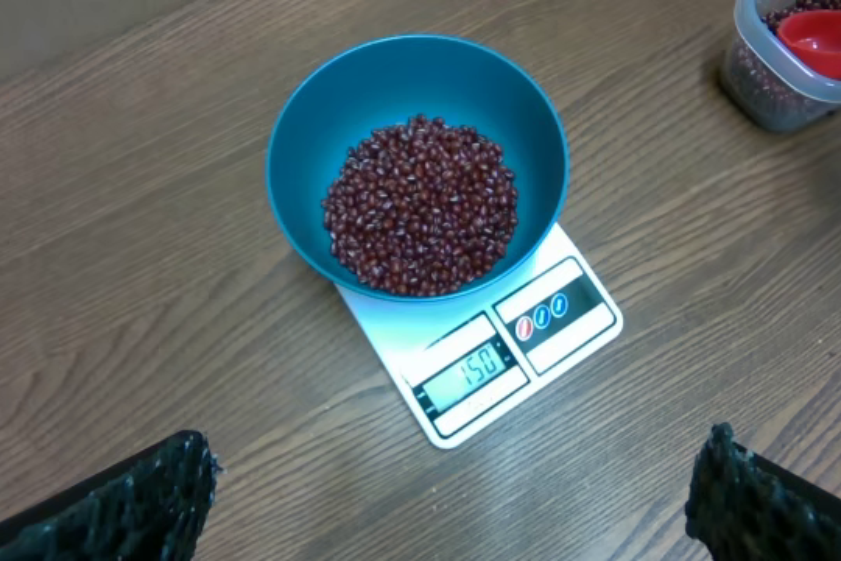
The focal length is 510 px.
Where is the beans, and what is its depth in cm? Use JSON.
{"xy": [421, 203], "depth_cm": 32.1}
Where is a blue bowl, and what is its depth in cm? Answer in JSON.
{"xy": [310, 141], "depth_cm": 31.3}
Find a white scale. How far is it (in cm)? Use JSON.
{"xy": [559, 312], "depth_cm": 34.1}
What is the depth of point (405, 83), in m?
0.33
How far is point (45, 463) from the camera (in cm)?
32.3
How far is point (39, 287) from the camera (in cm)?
36.1
